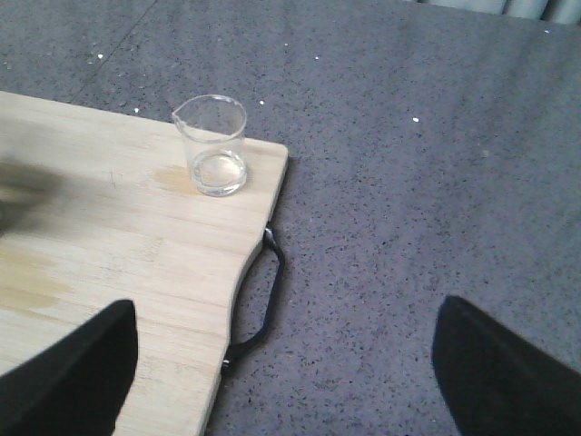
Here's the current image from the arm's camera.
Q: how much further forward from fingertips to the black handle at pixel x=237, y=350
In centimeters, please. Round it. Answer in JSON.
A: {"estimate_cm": 12}
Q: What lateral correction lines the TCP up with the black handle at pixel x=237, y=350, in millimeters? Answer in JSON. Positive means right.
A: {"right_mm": -33}
